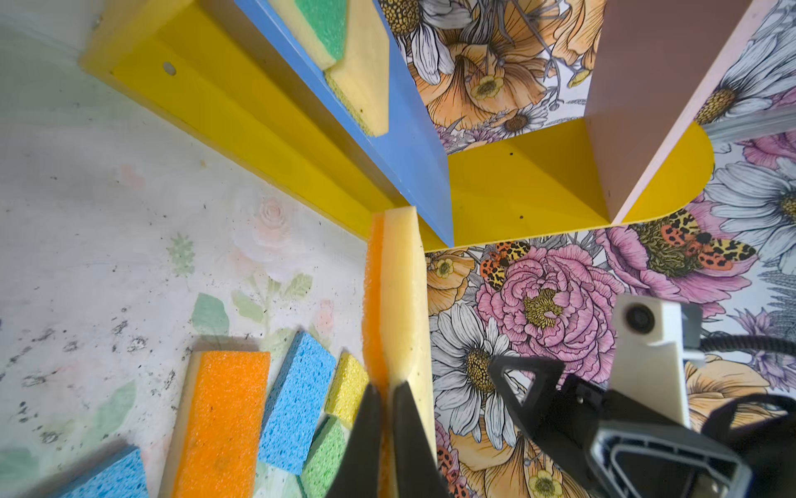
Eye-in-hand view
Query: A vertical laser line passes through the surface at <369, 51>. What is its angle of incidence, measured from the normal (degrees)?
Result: 1
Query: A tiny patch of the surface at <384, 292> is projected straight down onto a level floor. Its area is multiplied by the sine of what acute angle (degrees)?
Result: 17
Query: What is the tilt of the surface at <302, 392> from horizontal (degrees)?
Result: 1
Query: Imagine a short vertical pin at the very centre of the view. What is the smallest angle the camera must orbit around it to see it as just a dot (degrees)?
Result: 67
